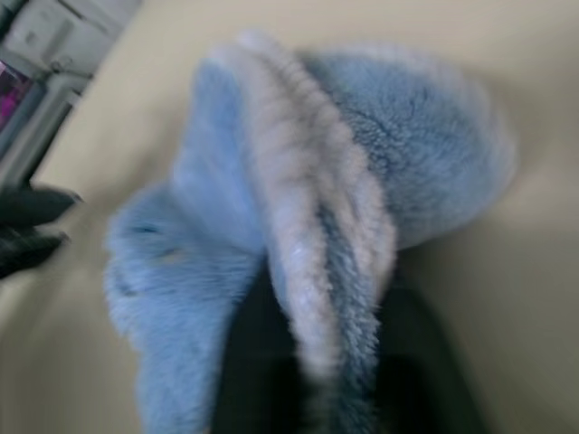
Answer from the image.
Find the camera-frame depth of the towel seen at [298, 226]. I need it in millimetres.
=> 61 millimetres
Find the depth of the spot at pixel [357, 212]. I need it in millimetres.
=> 67 millimetres
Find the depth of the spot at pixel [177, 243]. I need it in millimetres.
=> 110 millimetres
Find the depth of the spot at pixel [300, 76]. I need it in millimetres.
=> 86 millimetres
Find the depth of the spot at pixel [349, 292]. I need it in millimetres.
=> 60 millimetres
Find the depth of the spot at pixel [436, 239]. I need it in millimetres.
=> 80 millimetres
